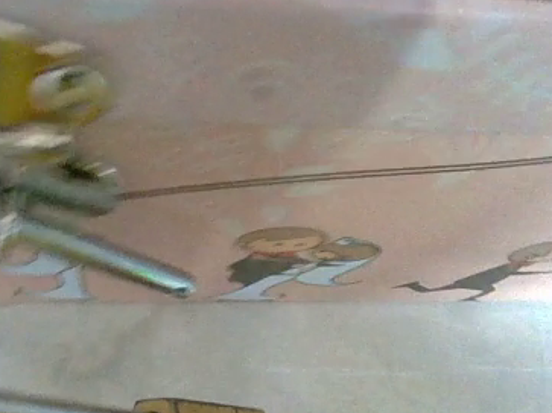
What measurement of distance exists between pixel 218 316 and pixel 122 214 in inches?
1.79

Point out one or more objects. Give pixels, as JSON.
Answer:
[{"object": "pink tin", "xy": [348, 111]}]

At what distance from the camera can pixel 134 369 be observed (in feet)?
0.368

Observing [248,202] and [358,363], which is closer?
[248,202]

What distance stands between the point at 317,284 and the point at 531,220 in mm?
39

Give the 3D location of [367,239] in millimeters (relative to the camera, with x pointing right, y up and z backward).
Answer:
(15, -6, -102)

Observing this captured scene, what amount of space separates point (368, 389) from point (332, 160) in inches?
2.52

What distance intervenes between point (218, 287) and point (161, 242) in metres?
0.025

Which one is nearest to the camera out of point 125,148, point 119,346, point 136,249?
point 125,148

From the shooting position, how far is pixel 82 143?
2.59 inches

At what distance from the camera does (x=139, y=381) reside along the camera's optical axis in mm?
111

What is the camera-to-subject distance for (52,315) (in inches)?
4.43

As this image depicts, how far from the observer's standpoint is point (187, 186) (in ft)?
0.256

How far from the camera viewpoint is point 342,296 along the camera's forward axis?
127 mm

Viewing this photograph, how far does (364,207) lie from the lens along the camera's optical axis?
0.091 m

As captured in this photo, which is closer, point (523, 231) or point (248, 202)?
point (248, 202)

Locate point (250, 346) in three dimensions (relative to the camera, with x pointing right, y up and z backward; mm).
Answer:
(-5, -29, -120)

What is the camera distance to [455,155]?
0.080 meters
